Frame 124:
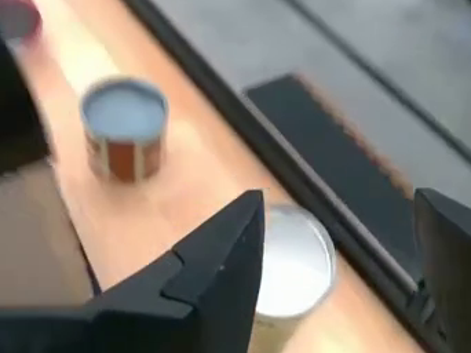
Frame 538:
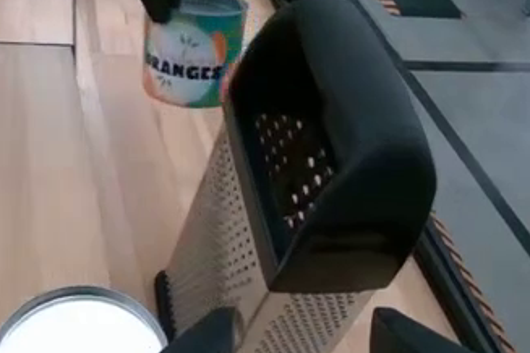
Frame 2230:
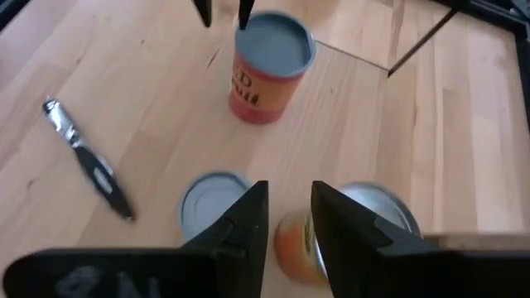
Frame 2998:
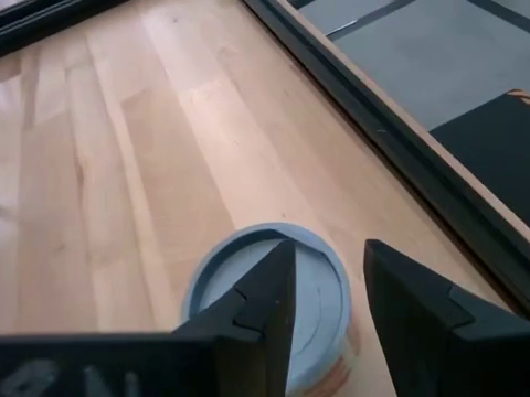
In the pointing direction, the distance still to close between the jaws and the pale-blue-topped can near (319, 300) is 1.3 centimeters.
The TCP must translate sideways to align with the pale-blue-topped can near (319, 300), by 0.4 centimeters to the left.
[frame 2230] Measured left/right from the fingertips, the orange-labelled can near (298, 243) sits 1.3 centimeters to the right.
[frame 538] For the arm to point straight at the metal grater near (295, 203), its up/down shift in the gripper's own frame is 0.4 centimeters up.
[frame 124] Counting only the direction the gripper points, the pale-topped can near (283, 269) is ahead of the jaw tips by 11.1 centimeters.
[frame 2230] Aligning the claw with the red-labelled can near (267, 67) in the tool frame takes 0.7 centimeters to the left and 4.2 centimeters up.
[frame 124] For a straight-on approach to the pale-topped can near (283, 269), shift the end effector 2.1 centimeters to the left and 9.9 centimeters down.
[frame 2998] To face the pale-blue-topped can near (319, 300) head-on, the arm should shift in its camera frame down.
